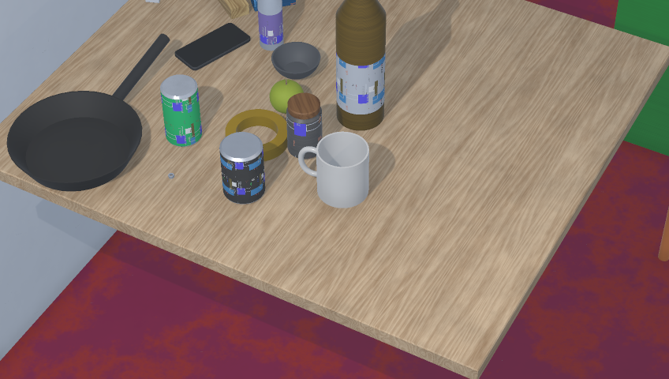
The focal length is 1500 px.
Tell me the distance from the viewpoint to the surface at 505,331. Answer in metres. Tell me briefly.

It's roughly 2.42 m from the lens.

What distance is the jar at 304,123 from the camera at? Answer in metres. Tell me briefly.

About 2.61 m.

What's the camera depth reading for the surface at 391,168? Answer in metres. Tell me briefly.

Estimated at 2.66 m.

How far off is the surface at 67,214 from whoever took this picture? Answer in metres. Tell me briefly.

Depth: 3.54 m.

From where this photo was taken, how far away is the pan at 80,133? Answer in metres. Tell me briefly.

Depth: 2.72 m.

